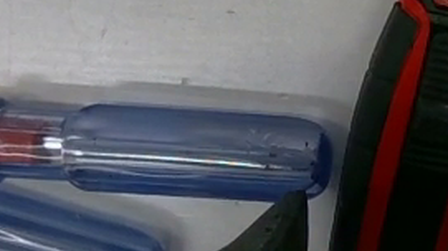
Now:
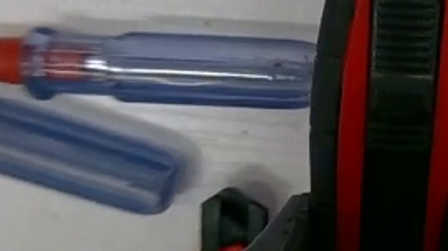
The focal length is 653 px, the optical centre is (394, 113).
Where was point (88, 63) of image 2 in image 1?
[43, 144]
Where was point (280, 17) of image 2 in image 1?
[272, 71]
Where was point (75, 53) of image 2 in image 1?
[27, 133]
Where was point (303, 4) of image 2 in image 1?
[299, 55]
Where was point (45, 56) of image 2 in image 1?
out of view
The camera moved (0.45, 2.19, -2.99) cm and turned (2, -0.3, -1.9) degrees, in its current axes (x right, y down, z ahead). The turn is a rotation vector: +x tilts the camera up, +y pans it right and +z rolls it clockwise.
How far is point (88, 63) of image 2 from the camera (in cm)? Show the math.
In image 1: (43, 144)
Lens distortion: too large to triangulate
Estimated depth ≈ 17.4 cm
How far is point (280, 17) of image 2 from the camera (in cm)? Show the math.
In image 1: (272, 71)
Lens distortion: small
Corrected for the turn = (272, 71) rotated by (-2, 0.3, 1.9) degrees = (277, 90)
Disparity in y = 90 - 17 = 73 px
Pixels from centre = 90 - 113 = -23 px
Depth = (focal length · move down - pixels from centre · move ahead) / disparity = (653 · 2.19 - (-23) · (-2.99)) / 73 = (1430.07 - 68.77) / 73 = 1361.3 / 73 = 18.6 cm
